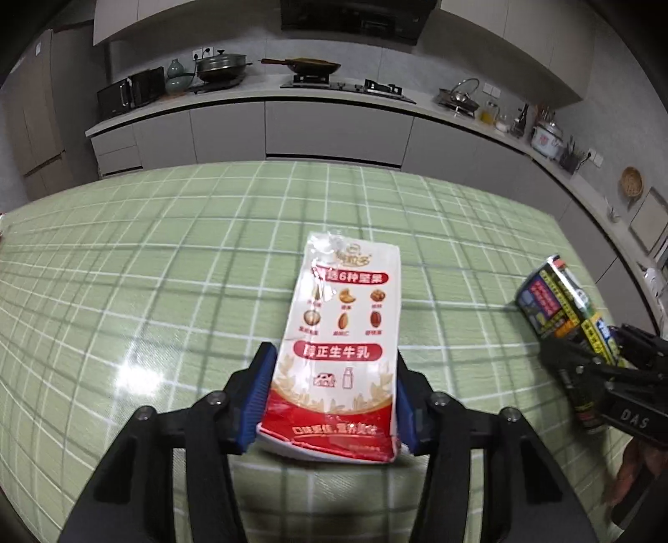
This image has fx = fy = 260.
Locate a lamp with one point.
lamp not visible
Give me the range from the camera to the green checked worktop at pixel column 146, row 293. [mm] A rough figure will do. Digits only.
148
